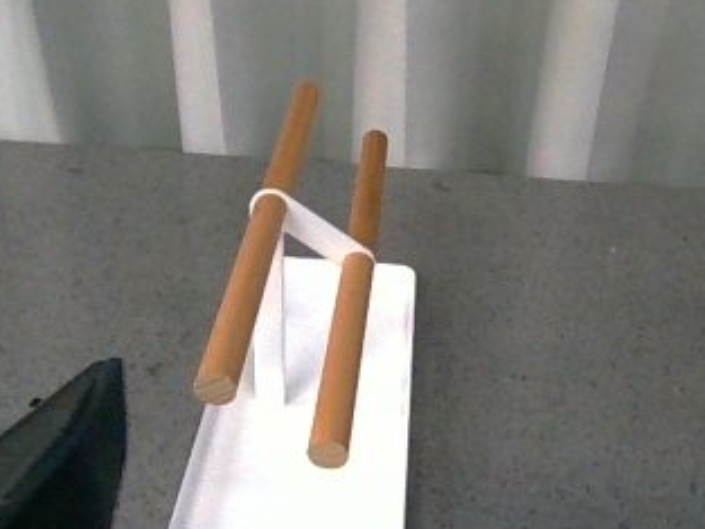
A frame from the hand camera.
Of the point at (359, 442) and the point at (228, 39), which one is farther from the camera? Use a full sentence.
Of the pair the point at (228, 39) and the point at (359, 442), the one farther out is the point at (228, 39).
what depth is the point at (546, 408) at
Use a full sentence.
The distance from the camera to the point at (546, 408) comes out to 48.7 cm.
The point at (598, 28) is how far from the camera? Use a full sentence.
The point at (598, 28) appears at a camera distance of 60.7 cm.
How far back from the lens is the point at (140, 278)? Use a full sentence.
The image puts the point at (140, 278) at a depth of 57.5 cm.
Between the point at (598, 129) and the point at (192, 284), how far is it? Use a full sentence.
The distance separating the point at (192, 284) and the point at (598, 129) is roughly 31.7 cm.
